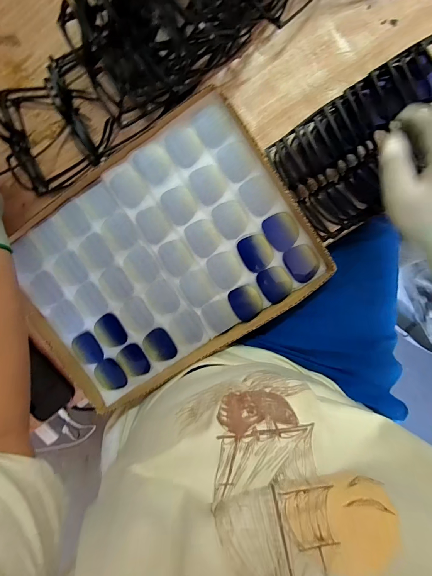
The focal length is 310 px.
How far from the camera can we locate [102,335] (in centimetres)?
46.3

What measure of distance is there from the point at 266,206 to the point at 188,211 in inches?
4.11

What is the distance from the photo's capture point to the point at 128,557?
234 millimetres

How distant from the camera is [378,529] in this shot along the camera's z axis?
231 mm

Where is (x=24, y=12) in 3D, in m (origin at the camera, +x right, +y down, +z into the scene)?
(-0.277, -0.398, 0.375)

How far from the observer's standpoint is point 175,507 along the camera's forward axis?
0.268 metres

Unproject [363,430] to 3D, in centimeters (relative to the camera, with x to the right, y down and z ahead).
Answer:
(13.1, 12.3, 30.9)

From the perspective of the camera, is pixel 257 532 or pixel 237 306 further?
pixel 237 306

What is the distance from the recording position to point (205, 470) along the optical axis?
300 mm

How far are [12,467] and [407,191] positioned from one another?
0.407 meters

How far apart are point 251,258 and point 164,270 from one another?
0.404 ft

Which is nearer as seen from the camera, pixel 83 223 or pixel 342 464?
pixel 342 464

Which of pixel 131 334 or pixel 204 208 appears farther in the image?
pixel 131 334

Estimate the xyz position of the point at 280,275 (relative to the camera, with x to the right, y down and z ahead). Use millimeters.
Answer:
(86, -24, 427)

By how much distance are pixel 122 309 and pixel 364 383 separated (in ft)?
1.128

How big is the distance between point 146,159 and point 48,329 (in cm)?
29.3

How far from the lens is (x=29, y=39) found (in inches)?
15.15

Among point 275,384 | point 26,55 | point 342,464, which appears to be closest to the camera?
point 342,464

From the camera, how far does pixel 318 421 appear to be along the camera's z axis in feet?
1.058

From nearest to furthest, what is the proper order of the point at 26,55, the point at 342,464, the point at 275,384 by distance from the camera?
the point at 342,464 → the point at 275,384 → the point at 26,55

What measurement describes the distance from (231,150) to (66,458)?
0.826 m

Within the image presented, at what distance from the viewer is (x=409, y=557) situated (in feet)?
0.723

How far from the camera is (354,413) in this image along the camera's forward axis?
0.317m
